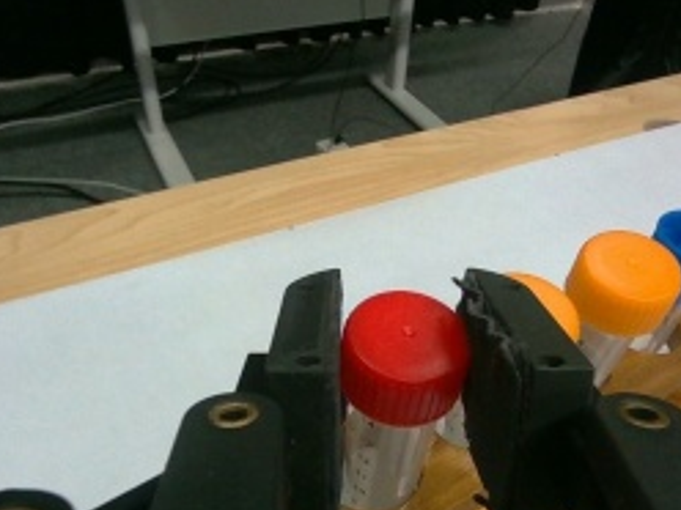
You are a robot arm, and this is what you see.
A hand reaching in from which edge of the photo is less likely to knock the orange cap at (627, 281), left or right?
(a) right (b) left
(b)
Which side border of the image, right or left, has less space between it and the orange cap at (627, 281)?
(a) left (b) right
(b)
